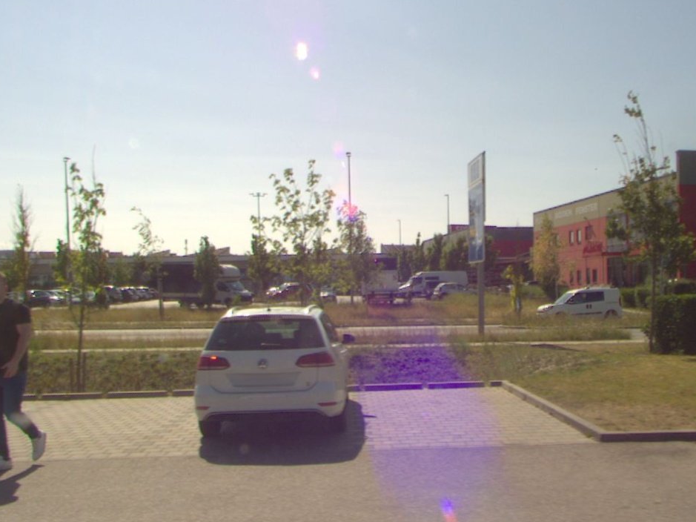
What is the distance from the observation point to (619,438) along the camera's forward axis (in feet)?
24.5

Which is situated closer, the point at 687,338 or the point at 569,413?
the point at 569,413

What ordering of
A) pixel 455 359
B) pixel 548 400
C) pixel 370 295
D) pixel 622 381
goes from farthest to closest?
pixel 370 295, pixel 455 359, pixel 622 381, pixel 548 400

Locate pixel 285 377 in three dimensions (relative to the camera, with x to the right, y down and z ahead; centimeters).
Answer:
(-66, 121, 777)

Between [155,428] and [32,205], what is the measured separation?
19.2m

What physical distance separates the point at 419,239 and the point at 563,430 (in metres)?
43.0

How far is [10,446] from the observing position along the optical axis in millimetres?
7107

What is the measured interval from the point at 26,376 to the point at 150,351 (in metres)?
13.8

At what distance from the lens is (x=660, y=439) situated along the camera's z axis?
24.6 ft

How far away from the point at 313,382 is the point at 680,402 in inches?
204

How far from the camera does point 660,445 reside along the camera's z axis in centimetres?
730

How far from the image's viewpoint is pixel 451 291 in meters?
62.0

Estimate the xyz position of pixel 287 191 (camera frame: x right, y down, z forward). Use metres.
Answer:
(-1.34, -1.48, 16.59)

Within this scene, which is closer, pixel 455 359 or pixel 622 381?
pixel 622 381

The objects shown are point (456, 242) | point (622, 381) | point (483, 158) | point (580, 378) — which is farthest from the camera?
point (456, 242)

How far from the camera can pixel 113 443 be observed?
838cm

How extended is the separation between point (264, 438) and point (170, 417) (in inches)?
93.5

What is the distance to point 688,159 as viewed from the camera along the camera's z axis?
57383 millimetres

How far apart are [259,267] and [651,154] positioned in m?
51.6

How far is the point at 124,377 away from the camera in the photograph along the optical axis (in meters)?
19.4

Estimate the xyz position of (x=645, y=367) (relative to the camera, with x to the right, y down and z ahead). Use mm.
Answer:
(6048, 2076, 14380)

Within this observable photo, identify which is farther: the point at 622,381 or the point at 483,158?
the point at 483,158

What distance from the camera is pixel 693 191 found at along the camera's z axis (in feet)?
188
